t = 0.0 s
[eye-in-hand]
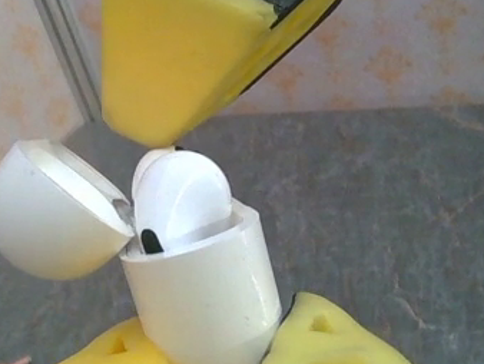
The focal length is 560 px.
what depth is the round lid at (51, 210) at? 3 in
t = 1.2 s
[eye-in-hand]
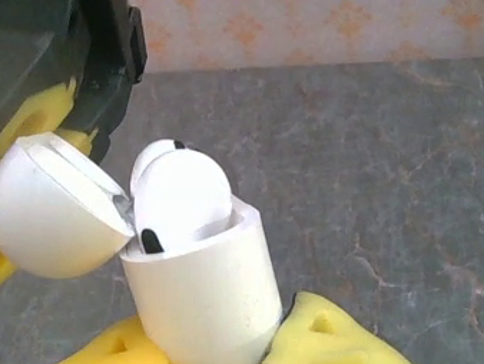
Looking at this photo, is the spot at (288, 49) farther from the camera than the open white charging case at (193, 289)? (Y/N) Y
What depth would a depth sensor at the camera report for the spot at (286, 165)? 22 in
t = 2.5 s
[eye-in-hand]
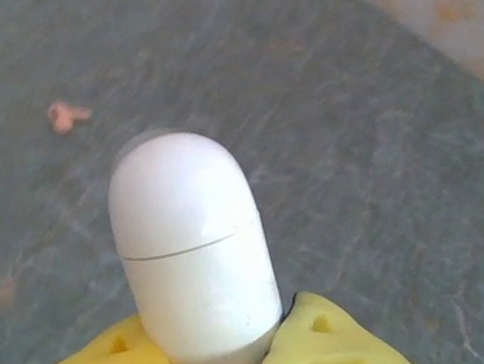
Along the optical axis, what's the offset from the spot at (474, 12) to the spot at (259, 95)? -6 in
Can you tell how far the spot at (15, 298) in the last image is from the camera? 13 in
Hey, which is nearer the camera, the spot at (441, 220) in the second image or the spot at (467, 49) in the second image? The spot at (441, 220) in the second image
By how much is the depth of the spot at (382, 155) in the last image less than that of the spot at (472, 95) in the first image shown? 8 in
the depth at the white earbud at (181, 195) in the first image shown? 3 in
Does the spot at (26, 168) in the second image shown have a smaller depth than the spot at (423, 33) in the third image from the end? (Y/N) Y
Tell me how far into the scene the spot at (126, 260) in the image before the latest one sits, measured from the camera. 3 in
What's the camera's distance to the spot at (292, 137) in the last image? 19 in
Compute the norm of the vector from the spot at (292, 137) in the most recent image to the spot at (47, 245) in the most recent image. 9 in
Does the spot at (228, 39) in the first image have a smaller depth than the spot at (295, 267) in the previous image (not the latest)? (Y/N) Y
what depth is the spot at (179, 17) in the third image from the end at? 4 in
